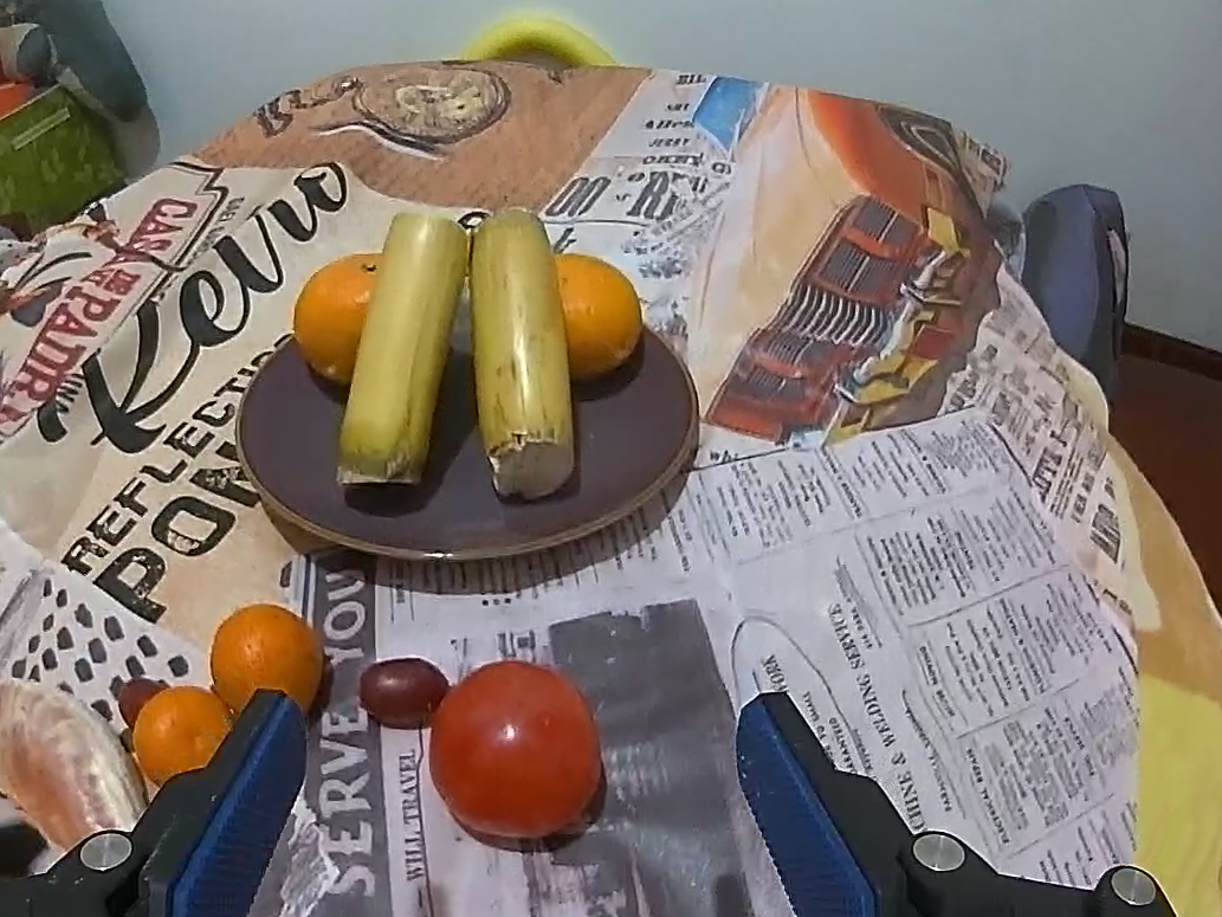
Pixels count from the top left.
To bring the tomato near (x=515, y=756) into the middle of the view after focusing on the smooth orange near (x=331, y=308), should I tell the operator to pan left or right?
Right

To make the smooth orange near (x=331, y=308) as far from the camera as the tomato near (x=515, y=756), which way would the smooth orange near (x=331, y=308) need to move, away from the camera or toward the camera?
Toward the camera

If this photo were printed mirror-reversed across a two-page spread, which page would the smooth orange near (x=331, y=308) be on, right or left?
Right

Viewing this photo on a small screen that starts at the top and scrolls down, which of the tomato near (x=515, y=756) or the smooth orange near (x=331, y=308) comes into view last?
The tomato

